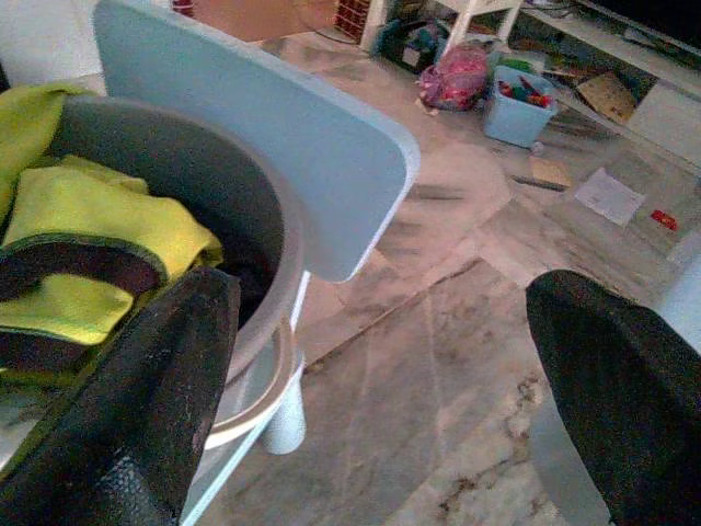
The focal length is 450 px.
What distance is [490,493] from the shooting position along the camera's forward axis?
834 mm

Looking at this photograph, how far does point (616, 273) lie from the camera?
4.330 feet

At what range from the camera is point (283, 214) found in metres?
0.365

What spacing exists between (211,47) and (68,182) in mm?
226

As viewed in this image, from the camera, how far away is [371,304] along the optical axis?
1.069 meters

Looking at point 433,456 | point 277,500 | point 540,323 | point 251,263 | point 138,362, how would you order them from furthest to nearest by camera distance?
point 433,456
point 277,500
point 251,263
point 540,323
point 138,362

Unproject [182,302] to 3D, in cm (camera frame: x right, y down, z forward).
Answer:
(-3.0, 0.8, 7.9)

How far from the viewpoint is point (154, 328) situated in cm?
7.1

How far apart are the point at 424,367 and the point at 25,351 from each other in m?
0.847

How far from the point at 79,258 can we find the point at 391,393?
77.3cm

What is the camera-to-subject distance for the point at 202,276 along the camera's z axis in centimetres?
9.3

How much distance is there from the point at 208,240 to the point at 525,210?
1.309 metres

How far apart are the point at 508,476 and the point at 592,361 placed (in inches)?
36.35

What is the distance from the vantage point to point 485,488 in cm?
83.8

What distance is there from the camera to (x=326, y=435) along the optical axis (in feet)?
2.770

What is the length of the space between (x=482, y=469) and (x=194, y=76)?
838mm

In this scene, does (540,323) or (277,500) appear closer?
(540,323)

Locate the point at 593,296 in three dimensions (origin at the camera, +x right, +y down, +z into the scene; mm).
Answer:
(45, 7, 82)

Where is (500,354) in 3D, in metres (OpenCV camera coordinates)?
(0.354, 0.226, 1.045)

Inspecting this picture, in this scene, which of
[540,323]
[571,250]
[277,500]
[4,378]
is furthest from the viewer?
[571,250]

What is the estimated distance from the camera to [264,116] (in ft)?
1.402

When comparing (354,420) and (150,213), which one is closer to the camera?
(150,213)

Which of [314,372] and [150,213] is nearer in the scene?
[150,213]
